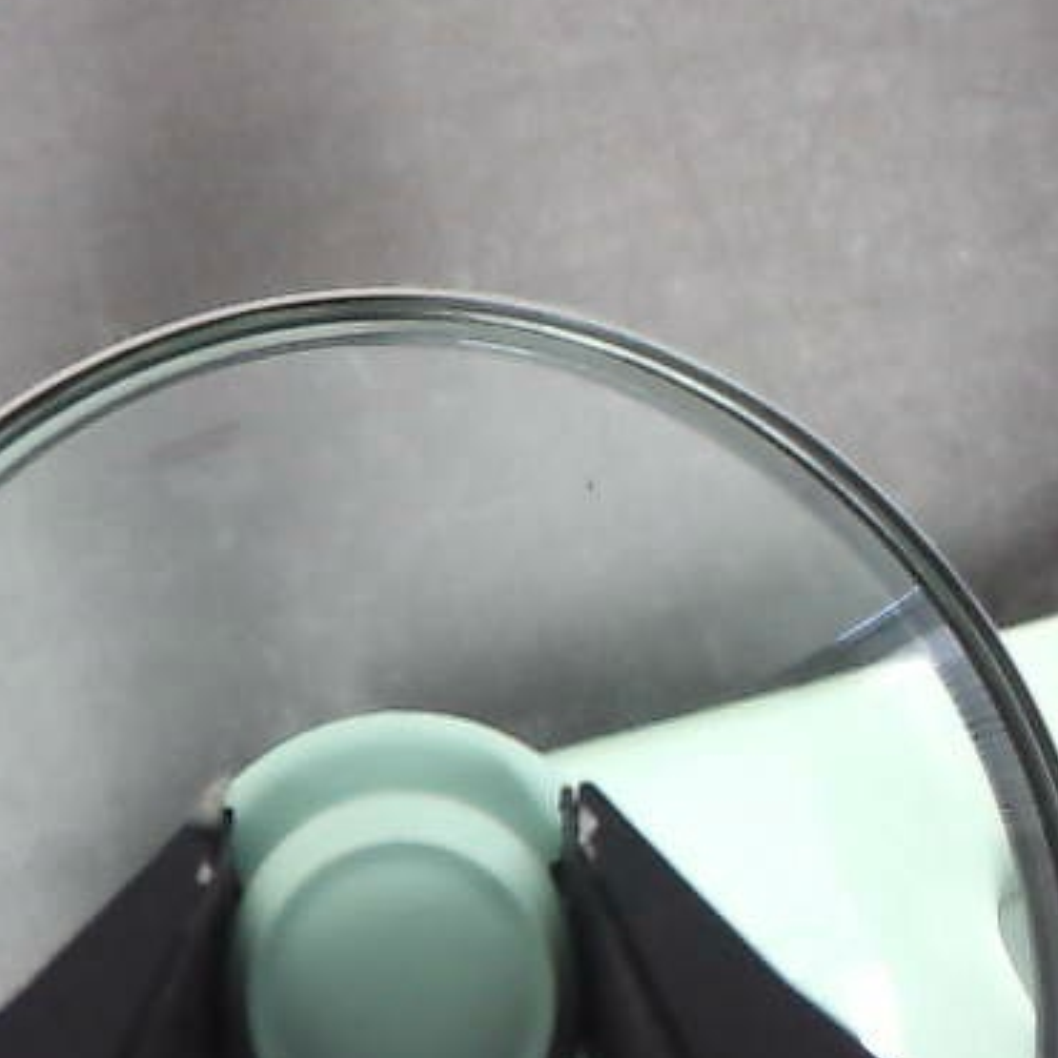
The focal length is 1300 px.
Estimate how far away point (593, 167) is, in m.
0.45
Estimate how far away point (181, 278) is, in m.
0.43
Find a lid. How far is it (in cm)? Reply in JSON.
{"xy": [321, 584], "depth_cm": 39.9}
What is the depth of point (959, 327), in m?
0.45
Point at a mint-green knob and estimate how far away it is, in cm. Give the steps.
Location: (396, 970)
Edges: (226, 961), (566, 945)
Apparent size = sqrt((566 - 226)^2 + (961 - 945)^2) = 340 px
Real size: about 2.6 cm
Depth = focal length * real size / apparent size = 1300 * 2.6 / 340 = 9.9 cm
